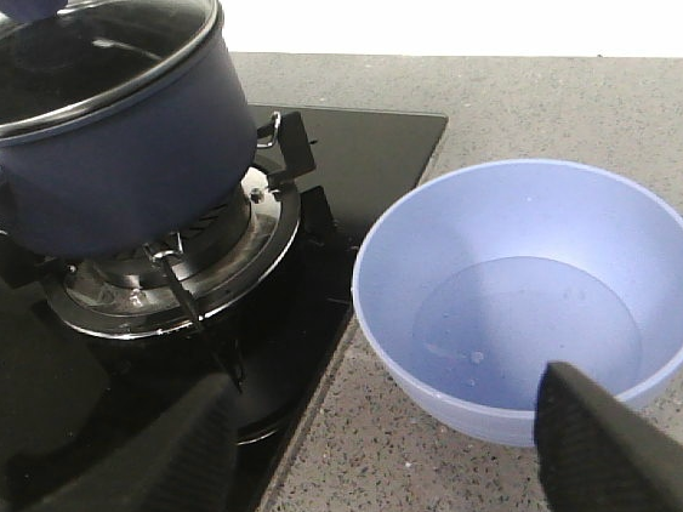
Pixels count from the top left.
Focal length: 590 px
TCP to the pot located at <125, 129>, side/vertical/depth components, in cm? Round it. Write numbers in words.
Twelve centimetres to the left / three centimetres up / eighteen centimetres forward.
